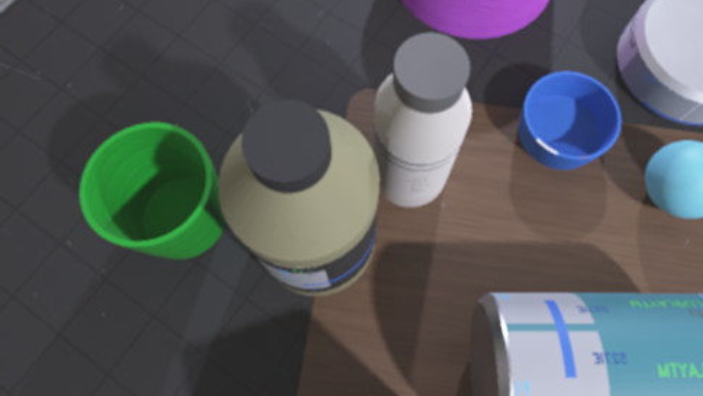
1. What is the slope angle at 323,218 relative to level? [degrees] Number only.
55
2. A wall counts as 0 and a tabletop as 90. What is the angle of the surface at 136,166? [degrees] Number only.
6
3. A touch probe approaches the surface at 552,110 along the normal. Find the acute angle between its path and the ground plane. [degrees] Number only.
90
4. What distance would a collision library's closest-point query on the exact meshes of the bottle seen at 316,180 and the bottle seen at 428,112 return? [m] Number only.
0.011
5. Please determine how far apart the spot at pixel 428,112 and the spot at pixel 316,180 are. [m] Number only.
0.059
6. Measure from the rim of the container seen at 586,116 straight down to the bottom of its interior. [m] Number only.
0.023
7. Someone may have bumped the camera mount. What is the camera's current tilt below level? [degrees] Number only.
73
